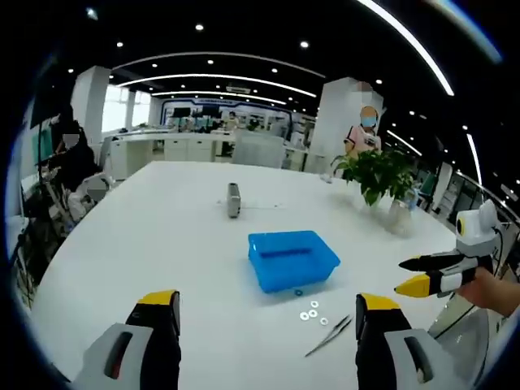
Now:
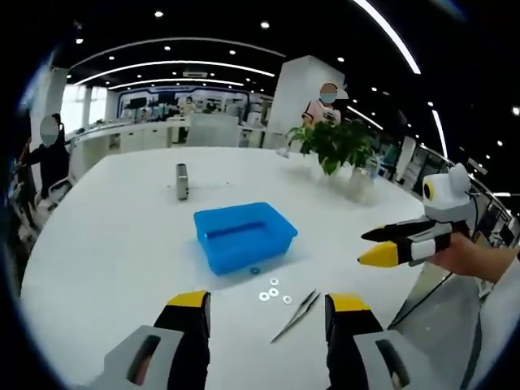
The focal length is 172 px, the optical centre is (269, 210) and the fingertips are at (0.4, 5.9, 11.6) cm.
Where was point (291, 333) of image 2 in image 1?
[324, 350]
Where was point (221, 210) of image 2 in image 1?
[273, 234]
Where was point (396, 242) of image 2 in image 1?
[429, 275]
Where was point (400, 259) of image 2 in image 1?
[430, 290]
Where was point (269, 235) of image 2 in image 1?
[314, 262]
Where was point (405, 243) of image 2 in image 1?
[437, 275]
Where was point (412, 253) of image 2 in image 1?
[441, 285]
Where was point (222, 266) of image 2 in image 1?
[271, 286]
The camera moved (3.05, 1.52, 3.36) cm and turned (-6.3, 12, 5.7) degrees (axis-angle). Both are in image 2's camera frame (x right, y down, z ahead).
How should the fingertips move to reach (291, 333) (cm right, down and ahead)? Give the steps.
Match in image 1: (324, 350)
Lens distortion: too large to triangulate
Depth by eye ≈ 20.0 cm
Right of the camera ≈ 3.2 cm
Down from the camera ≈ 17.6 cm
From the fingertips = (right, down, depth) − fingertips = (3.2, 17.6, 20.0) − (0.4, 5.9, 11.6) = (2.8, 11.7, 8.4) cm
Between the fingers? no
